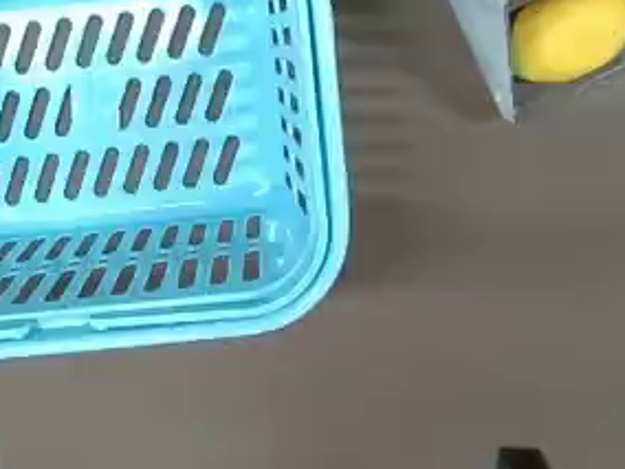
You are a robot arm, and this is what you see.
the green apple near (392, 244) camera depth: no green apple visible
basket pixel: (18, 117)
